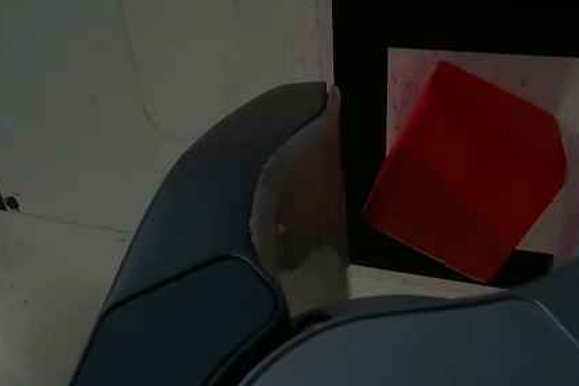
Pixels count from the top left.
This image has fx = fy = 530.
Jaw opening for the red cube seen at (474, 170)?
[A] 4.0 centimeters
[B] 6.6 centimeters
[A]
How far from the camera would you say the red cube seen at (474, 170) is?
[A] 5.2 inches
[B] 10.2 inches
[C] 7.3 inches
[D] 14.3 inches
[A]
